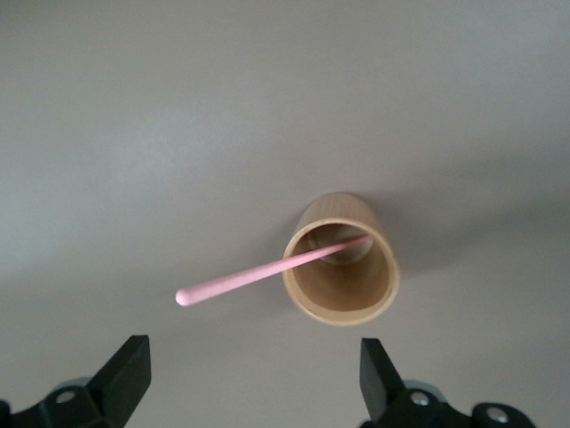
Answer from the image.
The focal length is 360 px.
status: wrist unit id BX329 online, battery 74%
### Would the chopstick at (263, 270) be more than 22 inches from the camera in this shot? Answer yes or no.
no

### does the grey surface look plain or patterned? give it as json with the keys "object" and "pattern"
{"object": "grey surface", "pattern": "plain"}

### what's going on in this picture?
a pink stick is leaning in a tan wooden cup on a plain grey surface, with two black gripper fingers at the bottom edge.

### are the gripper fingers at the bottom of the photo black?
yes, they're black

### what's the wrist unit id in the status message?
BX329

